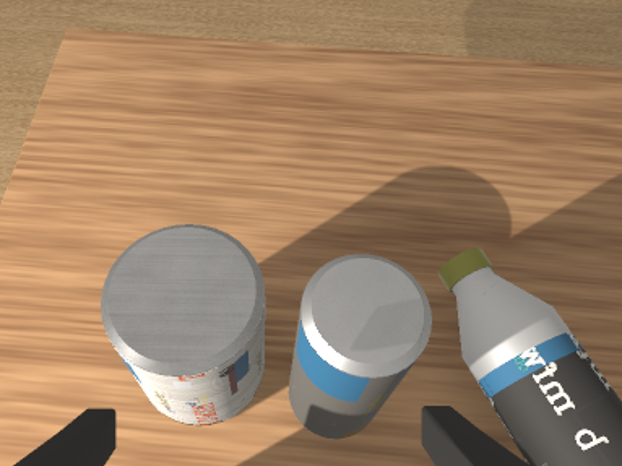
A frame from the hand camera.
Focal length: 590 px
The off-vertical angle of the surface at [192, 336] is 90 degrees.
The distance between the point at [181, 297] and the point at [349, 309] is 76 mm.
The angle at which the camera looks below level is 60 degrees.
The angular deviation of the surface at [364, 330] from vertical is 90 degrees.
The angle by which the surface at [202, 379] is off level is 89 degrees.
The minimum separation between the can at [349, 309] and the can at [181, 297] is 16 mm.
